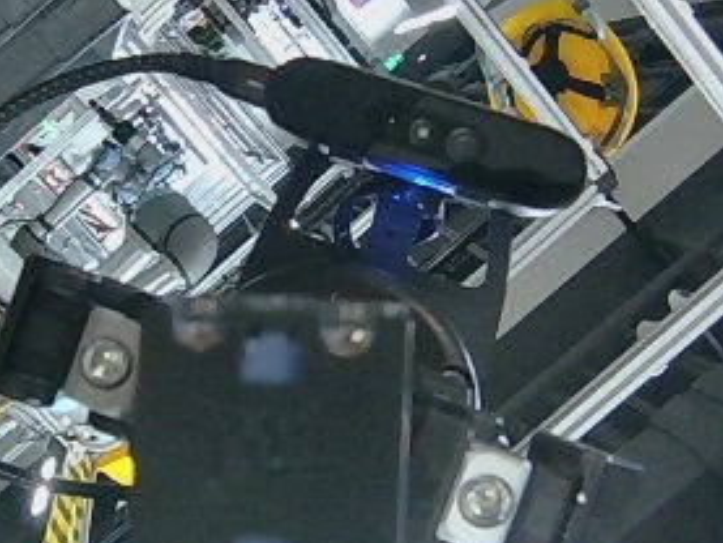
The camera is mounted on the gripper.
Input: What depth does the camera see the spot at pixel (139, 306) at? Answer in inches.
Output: It's about 9.6 inches away.
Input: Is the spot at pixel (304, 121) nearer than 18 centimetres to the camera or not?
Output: no
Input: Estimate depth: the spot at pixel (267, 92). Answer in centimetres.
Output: Close to 32.8 centimetres.
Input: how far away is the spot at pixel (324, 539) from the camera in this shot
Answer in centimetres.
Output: I'd say 23.1 centimetres.
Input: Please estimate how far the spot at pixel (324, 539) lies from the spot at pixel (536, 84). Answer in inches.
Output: Approximately 66.0 inches.
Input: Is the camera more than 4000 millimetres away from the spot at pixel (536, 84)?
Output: no
